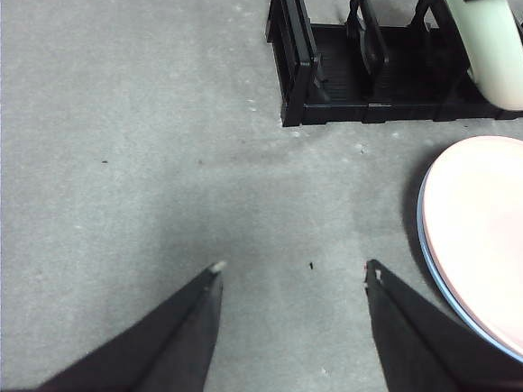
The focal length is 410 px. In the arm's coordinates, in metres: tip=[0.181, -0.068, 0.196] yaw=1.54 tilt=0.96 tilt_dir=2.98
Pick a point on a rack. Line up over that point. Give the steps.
Rack: pixel (362, 77)
Where the gripper would land: (248, 370)
Gap right in the picture ~ 0.093 m
Gap up in the picture ~ 0.261 m
Picture right, in the arm's axes = (cos(yaw), sin(yaw)) = (cos(1.54), sin(1.54)) = (0.031, 1.000)
Picture up, in the arm's axes = (-sin(yaw), cos(yaw)) = (-1.000, 0.031)
Move = gap right * picture right + gap up * picture up = 0.093 * (0.031, 1.000) + 0.261 * (-1.000, 0.031) = (-0.258, 0.101) m
Target = tip + move = (0.181, -0.068) + (-0.258, 0.101) = (-0.077, 0.033) m
Distance to move = sqrt((-0.258)**2 + 0.101**2) = 0.277 m
Already lined up (within 0.02 m)? 0.277 >= 0.02, so no
